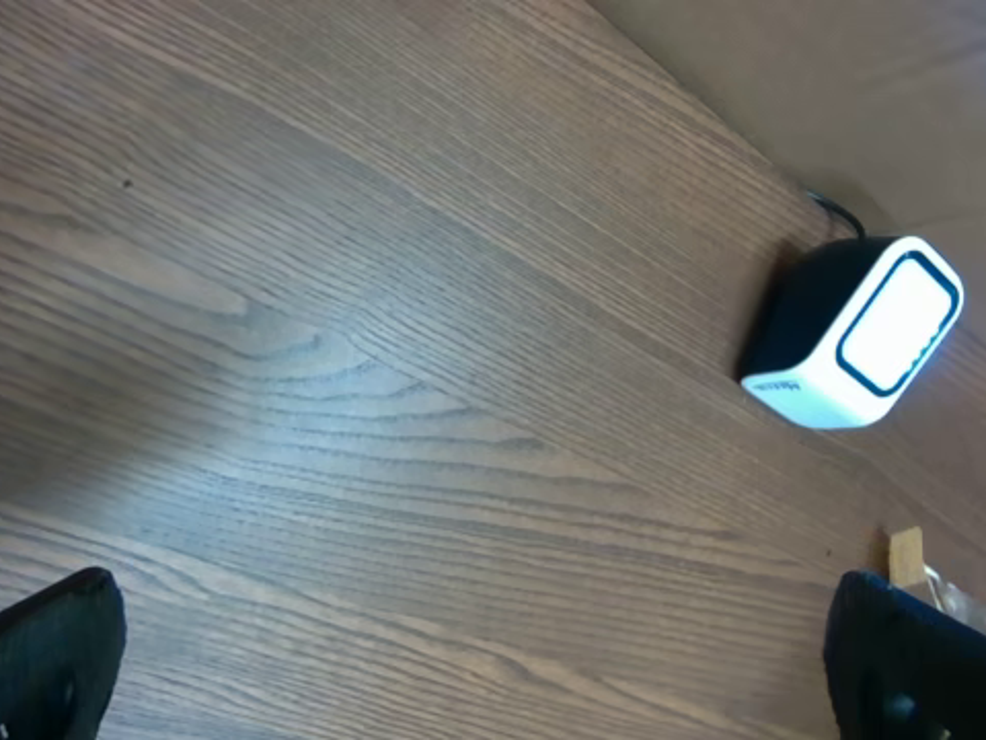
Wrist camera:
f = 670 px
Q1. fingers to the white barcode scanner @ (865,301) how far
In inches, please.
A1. The fingertips are 16.2 inches from the white barcode scanner @ (865,301).

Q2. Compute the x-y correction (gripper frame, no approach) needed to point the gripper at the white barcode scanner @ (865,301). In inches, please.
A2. The in-plane displacement from the gripper axis to the white barcode scanner @ (865,301) amounts to 9.8 inches right and 2.7 inches down.

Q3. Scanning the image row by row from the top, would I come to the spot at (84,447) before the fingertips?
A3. Yes.

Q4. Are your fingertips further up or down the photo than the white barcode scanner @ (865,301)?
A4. In the photo, the fingertips appear further down.

